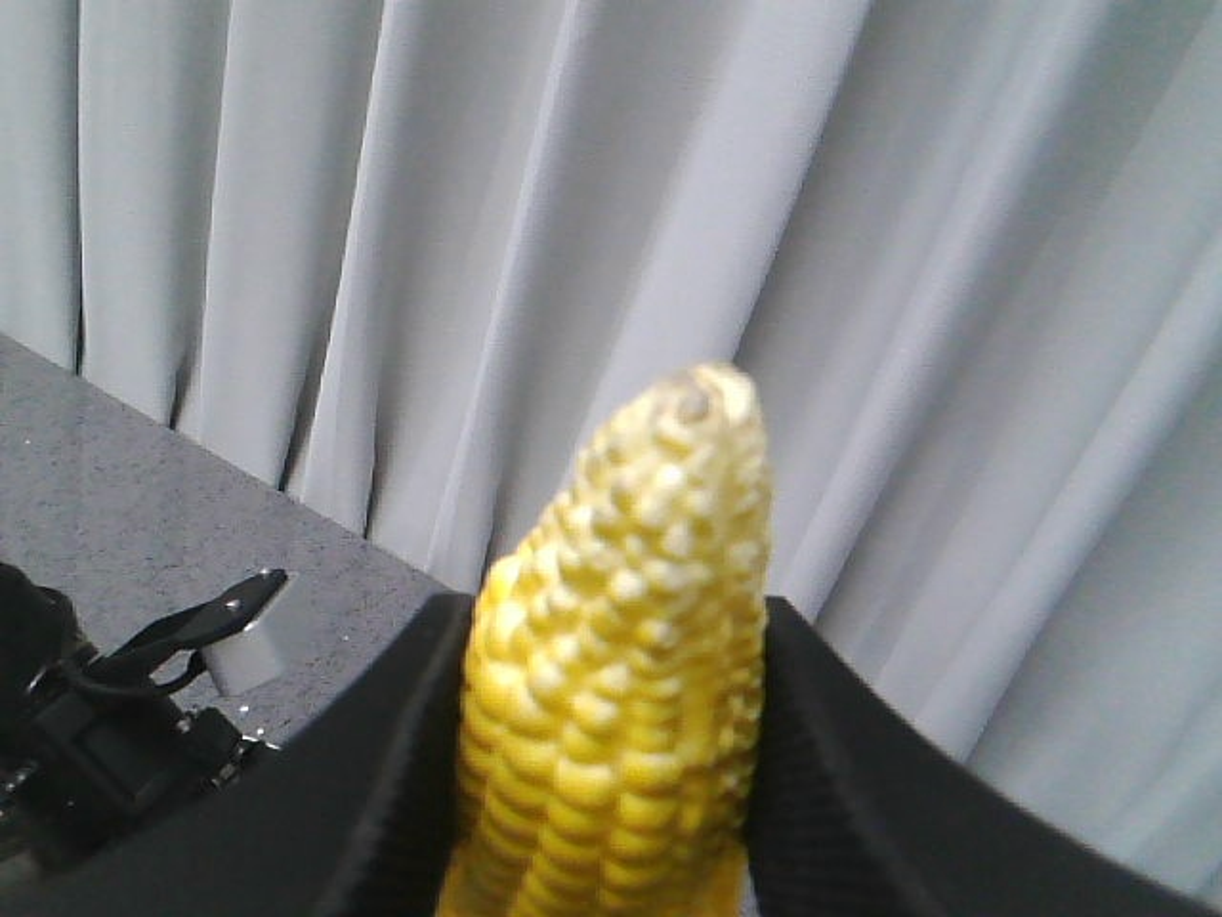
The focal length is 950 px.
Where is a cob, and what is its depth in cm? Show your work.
Position in the image: (613, 667)
Edge pixels: (471, 629), (760, 658)
Size in the image = sqrt((760 - 471)^2 + (658 - 629)^2) = 290 px
Real size ≈ 3.0 cm
Distance from the camera = focal length * real size / size in the image = 950 * 3.0 / 290 = 9.8 cm
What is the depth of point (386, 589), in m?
0.759
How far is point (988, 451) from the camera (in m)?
0.601
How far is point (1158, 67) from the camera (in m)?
0.481
